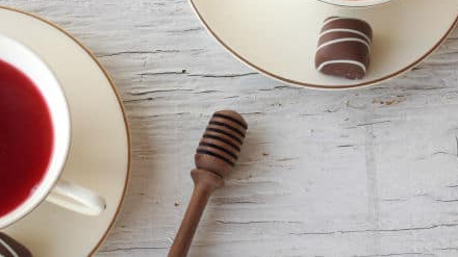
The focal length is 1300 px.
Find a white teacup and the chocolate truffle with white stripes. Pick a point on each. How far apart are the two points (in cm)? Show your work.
White teacup: at (8, 56), depth ~ 61.0 cm
Chocolate truffle with white stripes: at (344, 48), depth ~ 63.4 cm
Gap across the image ~ 16.1 cm
Depth gap = 63.4 - 61.0 = 2.4 cm
Straight-line distance = sqrt(gap across the image**2 + depth gap**2) = sqrt(16.1**2 + 2.4**2) = 16.3 cm
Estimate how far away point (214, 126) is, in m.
0.654
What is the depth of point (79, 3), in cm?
68.6
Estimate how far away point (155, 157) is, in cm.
66.8
